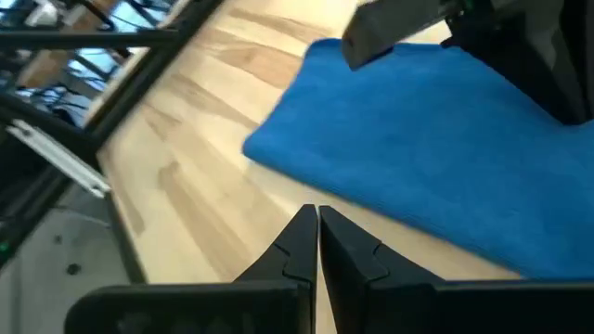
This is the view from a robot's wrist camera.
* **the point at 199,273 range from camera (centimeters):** 26.5
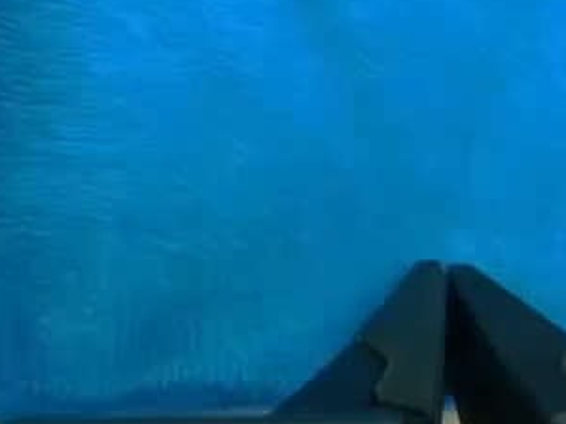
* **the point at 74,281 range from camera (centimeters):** 10.0
